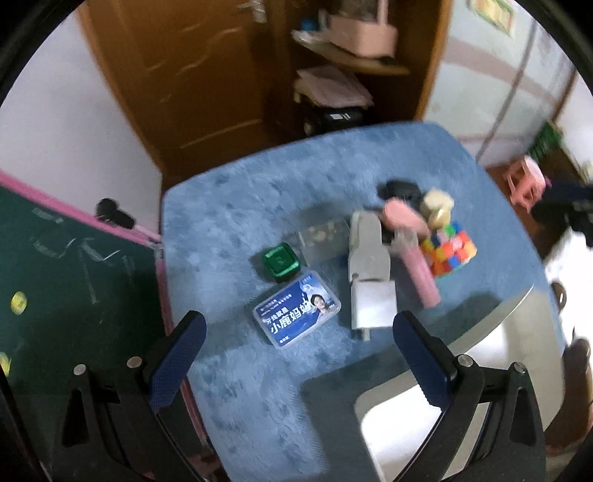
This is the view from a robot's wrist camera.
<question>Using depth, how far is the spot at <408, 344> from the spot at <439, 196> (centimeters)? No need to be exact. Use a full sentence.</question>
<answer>Measured point to point, the spot at <408, 344> and the spot at <439, 196> are 31 cm apart.</answer>
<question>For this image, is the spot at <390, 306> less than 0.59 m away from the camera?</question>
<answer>Yes.</answer>
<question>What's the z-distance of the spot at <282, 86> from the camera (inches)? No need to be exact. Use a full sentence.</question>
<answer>From where the picture was taken, the spot at <282, 86> is about 40 in away.</answer>
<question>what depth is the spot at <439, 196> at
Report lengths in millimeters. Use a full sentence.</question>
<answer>In this image, the depth of the spot at <439, 196> is roughly 308 mm.</answer>
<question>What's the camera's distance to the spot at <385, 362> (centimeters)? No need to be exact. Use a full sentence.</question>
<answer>Looking through the camera, the spot at <385, 362> is about 24 cm away.</answer>
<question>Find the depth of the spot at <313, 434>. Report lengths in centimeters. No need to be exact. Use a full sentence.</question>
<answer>The estimated depth of the spot at <313, 434> from the camera is 21 cm.</answer>
